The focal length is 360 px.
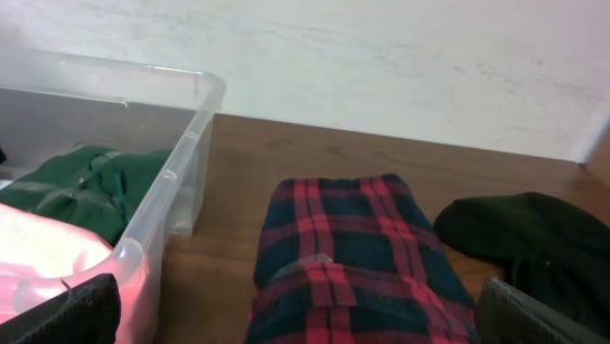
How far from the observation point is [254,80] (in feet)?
1.908

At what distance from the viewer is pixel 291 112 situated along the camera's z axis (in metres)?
0.610

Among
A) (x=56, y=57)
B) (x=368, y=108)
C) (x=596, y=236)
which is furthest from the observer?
(x=368, y=108)

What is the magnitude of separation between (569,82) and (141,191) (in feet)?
2.218

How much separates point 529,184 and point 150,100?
1.792 feet

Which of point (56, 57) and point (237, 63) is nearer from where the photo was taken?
point (56, 57)

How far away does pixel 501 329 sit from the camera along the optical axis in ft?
0.278

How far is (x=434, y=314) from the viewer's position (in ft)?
0.776

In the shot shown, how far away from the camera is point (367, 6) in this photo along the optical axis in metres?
0.539

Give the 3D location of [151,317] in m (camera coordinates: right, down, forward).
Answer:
(-0.102, 0.096, 0.236)

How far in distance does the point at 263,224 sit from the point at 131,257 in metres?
0.210

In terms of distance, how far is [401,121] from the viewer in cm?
62.7

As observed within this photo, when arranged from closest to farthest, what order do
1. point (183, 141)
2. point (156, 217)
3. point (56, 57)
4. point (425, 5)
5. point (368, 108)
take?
point (156, 217) < point (183, 141) < point (56, 57) < point (425, 5) < point (368, 108)

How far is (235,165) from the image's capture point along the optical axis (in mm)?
474

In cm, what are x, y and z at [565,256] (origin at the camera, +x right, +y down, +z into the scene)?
(23.9, 7.7, 33.6)

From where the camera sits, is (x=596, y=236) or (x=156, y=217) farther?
(x=596, y=236)

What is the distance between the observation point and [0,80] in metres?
0.336

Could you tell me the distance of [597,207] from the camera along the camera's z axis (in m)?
0.537

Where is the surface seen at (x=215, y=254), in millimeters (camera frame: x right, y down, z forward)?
(-83, 76, 332)

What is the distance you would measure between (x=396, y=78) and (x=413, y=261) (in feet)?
1.256

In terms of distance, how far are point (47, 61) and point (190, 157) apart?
223 millimetres

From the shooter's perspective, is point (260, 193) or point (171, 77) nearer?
point (171, 77)

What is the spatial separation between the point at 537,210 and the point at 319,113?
1.127 feet
